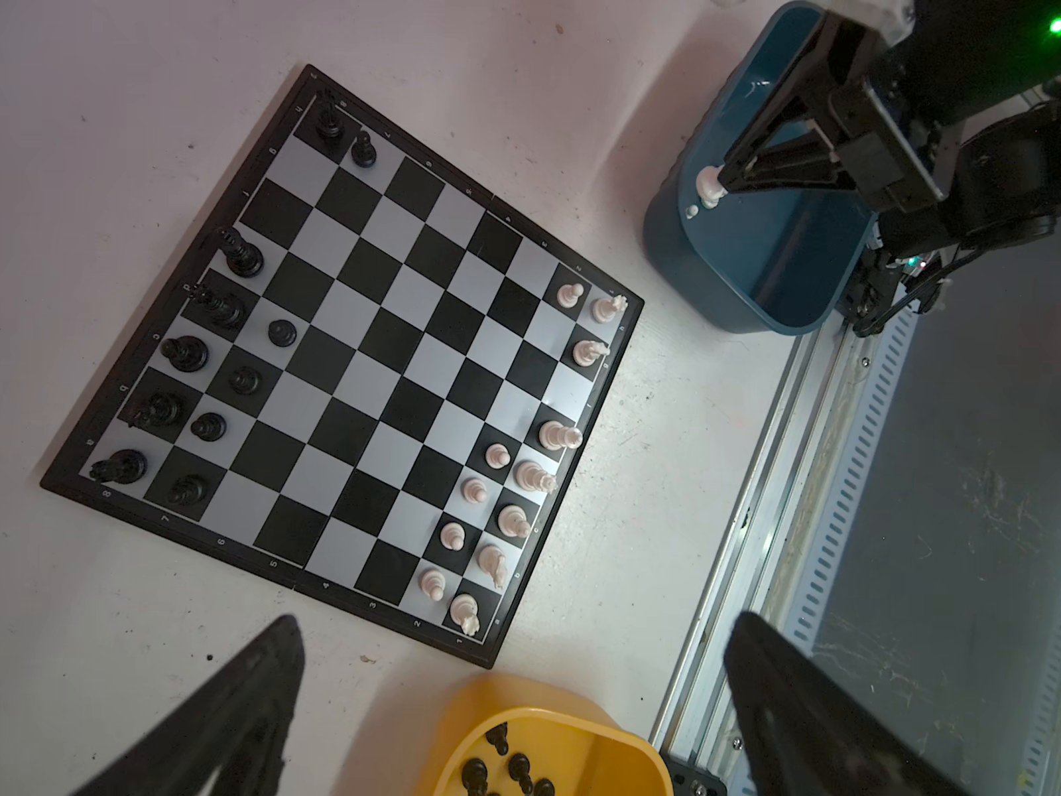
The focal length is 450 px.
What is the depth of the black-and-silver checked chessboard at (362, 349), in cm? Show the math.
Actual span ≈ 27.9 cm
Opposite edges: (266, 576), (443, 160)
Span in pixels = sqrt((443 - 266)^2 + (576 - 160)^2) = 452 px
Depth = focal length * actual span / span in pixels = 450 * 27.9 / 452 = 27.8 cm
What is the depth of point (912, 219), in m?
0.403
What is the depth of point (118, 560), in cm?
26.1
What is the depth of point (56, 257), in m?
0.259
